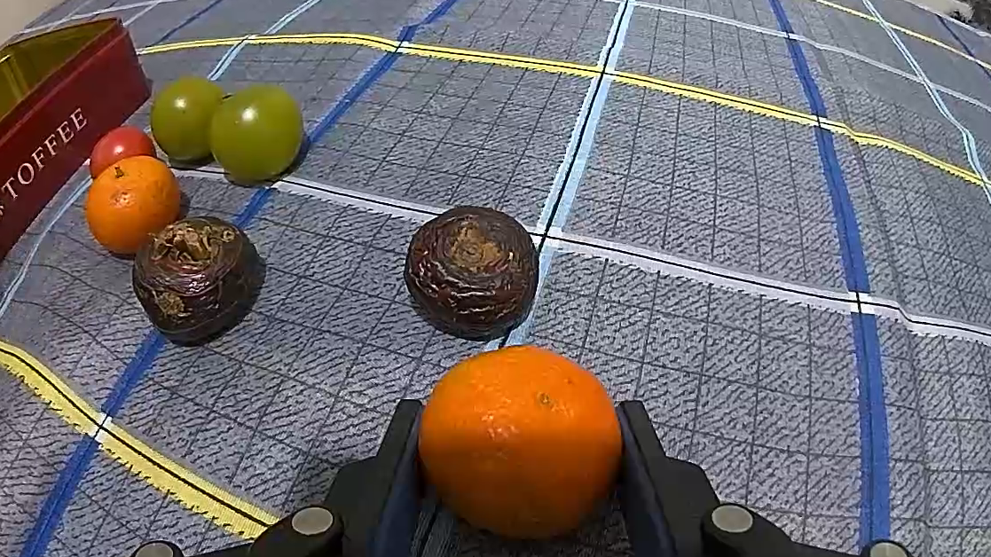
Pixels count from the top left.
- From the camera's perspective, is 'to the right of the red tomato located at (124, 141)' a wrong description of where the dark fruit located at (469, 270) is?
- no
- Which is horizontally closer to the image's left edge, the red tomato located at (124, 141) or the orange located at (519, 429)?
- the red tomato
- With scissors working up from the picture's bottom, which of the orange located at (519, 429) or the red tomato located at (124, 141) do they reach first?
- the orange
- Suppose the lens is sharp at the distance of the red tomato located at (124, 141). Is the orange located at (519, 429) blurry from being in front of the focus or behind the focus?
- in front of the focus
